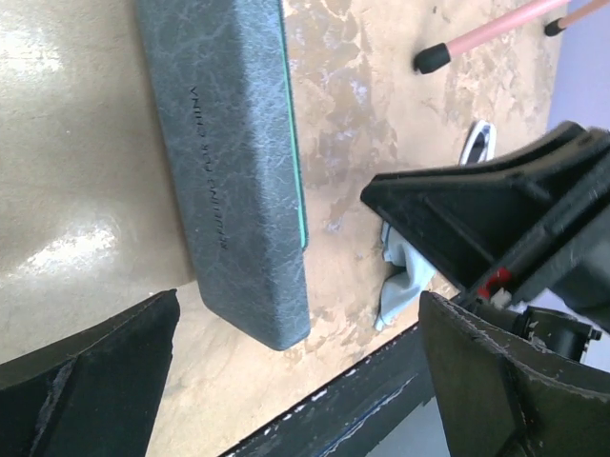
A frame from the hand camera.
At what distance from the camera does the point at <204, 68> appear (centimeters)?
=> 14.4
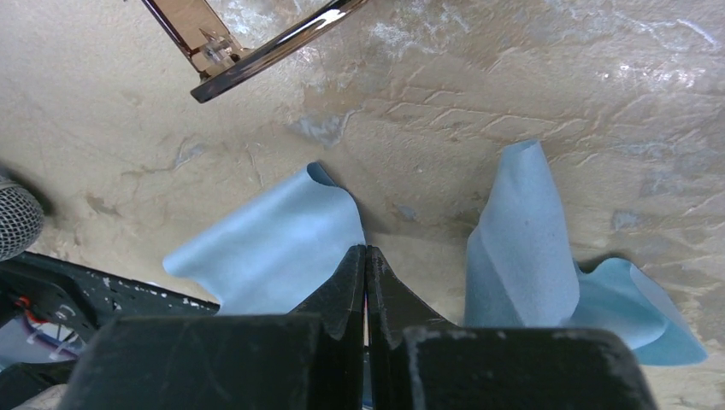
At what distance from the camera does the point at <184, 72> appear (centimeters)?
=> 14.0
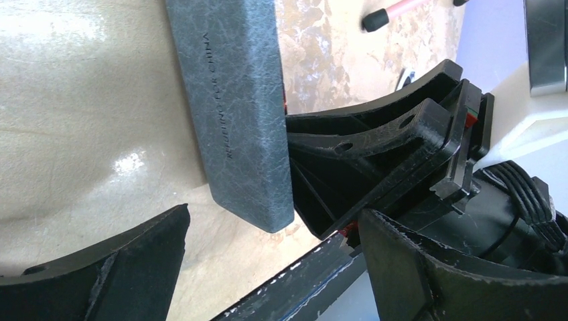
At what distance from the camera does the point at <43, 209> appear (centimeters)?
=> 14.8
